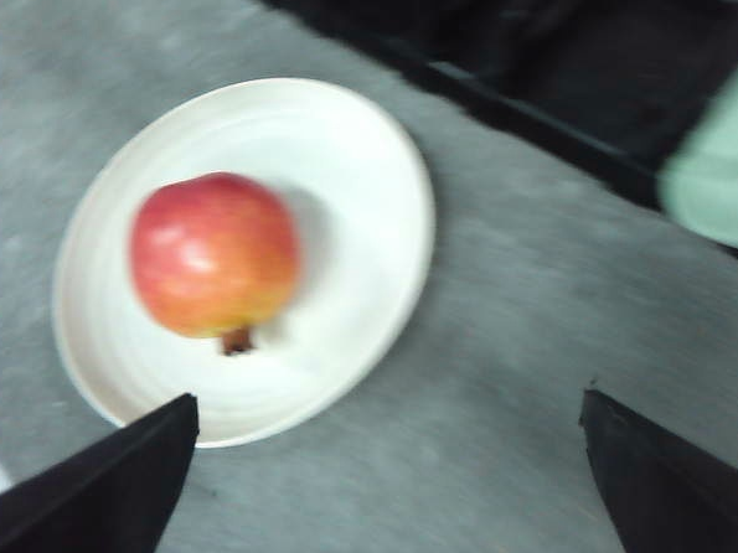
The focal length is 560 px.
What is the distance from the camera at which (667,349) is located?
0.243m

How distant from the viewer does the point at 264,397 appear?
0.277m

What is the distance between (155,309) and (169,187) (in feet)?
0.176

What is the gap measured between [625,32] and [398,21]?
12.3 cm

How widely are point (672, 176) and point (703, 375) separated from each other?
0.282 ft

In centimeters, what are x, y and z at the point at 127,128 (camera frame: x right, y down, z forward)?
(-15.6, -9.6, 37.0)

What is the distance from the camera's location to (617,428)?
103 mm

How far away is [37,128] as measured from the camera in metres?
0.389

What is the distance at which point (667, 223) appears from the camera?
26.1 centimetres

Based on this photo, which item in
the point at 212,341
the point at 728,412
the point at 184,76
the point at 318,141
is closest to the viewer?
the point at 728,412

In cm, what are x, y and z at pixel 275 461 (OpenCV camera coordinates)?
(-4.5, 8.9, 27.2)

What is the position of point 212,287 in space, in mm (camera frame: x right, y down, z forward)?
(-66, 4, 239)

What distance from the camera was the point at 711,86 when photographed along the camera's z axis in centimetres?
25.4

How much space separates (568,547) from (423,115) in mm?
227

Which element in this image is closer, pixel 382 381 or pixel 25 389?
pixel 382 381

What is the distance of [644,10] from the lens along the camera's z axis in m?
0.294

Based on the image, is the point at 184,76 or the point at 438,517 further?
the point at 184,76

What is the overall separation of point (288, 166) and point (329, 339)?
109mm

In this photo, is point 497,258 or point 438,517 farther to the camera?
point 497,258

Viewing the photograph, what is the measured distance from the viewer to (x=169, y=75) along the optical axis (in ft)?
1.237

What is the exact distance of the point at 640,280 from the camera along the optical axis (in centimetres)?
25.6

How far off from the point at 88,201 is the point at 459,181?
0.680ft

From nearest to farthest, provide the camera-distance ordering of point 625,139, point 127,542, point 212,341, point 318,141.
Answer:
point 127,542, point 625,139, point 212,341, point 318,141
